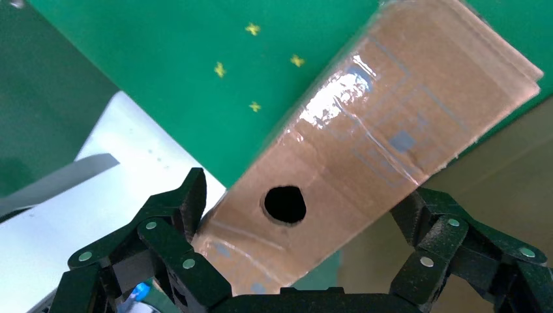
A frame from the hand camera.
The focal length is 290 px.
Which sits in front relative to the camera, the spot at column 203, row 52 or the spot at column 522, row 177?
spot at column 522, row 177
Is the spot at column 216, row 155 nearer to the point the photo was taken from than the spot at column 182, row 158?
Yes.
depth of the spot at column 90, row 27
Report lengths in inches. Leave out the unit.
14.1
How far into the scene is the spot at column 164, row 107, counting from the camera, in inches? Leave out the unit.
14.9
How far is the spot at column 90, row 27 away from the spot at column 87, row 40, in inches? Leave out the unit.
0.7
